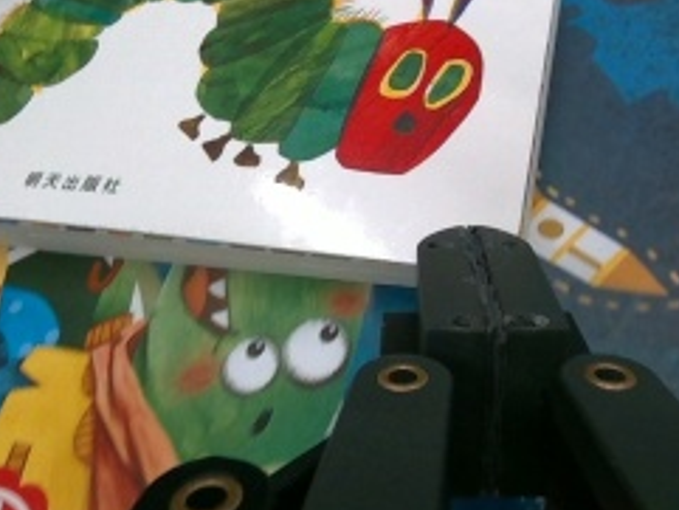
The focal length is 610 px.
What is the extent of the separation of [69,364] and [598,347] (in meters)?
0.107

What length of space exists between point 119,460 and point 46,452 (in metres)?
0.017

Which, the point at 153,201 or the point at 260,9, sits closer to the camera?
the point at 153,201

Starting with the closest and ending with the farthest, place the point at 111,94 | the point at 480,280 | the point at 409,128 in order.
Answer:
the point at 480,280 → the point at 409,128 → the point at 111,94

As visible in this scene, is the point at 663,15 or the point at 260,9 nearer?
the point at 663,15

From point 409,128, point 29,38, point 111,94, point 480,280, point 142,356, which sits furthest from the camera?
point 29,38

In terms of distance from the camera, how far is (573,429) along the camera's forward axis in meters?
0.061

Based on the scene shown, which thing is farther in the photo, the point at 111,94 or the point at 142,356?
the point at 111,94

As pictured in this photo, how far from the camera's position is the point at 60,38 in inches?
6.88

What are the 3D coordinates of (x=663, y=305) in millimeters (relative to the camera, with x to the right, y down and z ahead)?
(57, 9, 101)

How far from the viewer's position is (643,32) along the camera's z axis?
0.432 ft

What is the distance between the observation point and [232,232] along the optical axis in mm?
117

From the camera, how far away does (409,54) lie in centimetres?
12.6

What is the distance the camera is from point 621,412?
2.30 inches

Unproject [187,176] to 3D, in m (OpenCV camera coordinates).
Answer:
(-0.029, -0.015, 0.123)

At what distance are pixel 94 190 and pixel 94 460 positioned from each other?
0.171ft

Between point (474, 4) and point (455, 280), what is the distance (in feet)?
0.256

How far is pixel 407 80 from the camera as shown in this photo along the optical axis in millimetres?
121

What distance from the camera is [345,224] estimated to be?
0.102 meters

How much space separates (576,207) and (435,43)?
0.148 ft

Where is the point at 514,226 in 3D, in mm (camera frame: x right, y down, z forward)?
(27, -4, 93)

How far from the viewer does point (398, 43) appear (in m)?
0.130
